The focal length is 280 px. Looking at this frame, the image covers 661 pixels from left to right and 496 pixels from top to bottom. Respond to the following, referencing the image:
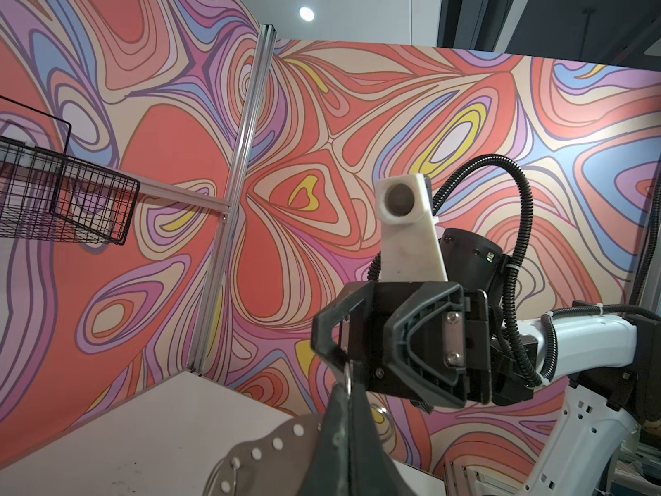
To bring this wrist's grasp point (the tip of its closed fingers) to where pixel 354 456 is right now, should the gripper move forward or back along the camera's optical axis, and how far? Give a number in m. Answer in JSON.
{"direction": "back", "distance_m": 0.030}

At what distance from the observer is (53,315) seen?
511mm

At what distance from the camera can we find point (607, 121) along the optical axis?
0.580m

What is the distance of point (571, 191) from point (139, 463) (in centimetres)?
100.8

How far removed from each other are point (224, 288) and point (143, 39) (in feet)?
1.902

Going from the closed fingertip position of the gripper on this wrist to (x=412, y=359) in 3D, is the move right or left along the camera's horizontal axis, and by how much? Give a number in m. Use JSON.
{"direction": "right", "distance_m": 0.038}

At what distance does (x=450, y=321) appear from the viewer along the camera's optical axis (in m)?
0.167

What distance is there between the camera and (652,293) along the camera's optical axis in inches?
21.24

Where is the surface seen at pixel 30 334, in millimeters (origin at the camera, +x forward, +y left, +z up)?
(486, 491, -132)

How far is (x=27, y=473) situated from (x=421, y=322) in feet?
2.197

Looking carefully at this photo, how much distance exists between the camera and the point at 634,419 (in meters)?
0.338

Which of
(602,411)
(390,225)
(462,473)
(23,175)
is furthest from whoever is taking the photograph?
(462,473)

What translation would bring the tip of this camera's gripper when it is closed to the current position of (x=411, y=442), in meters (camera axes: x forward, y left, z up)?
(0.607, -0.202, -0.414)

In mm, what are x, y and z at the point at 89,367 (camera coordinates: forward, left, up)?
(585, 480, -222)

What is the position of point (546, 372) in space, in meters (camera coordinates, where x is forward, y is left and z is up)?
(0.289, -0.234, -0.126)

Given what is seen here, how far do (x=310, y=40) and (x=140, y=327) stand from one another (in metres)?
0.827

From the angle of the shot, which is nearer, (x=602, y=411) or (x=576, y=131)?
(x=602, y=411)

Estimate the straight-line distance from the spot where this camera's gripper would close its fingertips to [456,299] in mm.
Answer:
108

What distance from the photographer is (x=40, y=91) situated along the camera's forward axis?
1.411ft

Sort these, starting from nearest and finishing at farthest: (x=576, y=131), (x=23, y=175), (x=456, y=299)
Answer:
1. (x=456, y=299)
2. (x=23, y=175)
3. (x=576, y=131)

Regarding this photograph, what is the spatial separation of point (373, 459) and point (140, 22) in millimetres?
736

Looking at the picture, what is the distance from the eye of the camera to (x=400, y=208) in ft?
0.692

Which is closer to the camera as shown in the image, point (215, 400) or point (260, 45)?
point (215, 400)

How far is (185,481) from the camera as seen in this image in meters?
0.497

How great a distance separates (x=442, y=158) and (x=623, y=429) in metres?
0.552

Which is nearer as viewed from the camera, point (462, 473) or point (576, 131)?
point (576, 131)

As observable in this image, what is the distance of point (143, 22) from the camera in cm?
53.6
